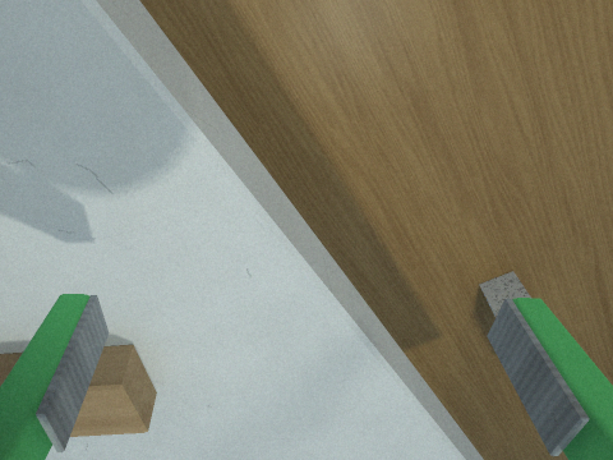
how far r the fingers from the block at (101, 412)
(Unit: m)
about 0.095 m
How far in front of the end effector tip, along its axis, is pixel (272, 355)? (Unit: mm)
about 29 mm
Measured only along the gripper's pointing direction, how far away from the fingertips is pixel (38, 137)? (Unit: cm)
about 2.7 cm
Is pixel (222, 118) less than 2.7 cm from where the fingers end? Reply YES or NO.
NO
